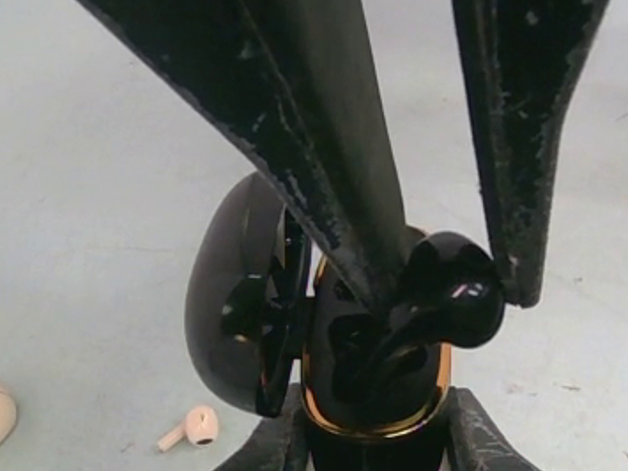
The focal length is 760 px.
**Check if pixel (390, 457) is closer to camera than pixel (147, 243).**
Yes

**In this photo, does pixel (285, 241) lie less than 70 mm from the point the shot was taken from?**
No

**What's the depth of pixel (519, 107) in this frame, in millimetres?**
72 mm

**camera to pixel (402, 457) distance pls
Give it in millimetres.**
113 mm

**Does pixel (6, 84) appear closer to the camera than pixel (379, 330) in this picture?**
No

